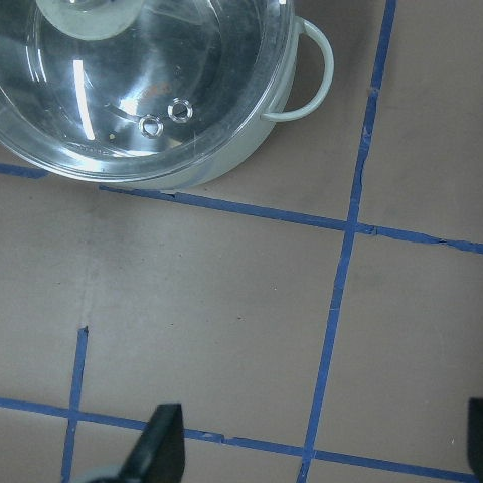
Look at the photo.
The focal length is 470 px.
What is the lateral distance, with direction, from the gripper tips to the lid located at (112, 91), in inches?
6.1 in left
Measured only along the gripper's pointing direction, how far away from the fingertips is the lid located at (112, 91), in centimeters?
24.0 cm
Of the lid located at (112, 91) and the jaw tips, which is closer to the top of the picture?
the lid located at (112, 91)
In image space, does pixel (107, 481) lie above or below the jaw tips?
below
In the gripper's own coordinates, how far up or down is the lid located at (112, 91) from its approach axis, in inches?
6.1 in up
